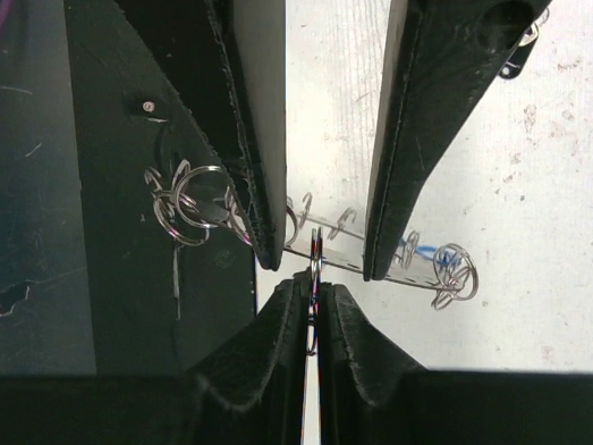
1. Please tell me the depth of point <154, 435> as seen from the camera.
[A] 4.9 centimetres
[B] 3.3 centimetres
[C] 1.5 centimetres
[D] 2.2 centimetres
[B]
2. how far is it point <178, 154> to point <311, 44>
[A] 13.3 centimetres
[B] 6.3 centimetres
[A]
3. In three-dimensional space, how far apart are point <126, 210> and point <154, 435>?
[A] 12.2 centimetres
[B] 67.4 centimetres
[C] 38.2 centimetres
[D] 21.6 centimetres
[C]
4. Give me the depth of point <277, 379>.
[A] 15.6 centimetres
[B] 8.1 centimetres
[B]
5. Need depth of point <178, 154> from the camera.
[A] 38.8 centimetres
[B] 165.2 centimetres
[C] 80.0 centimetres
[A]
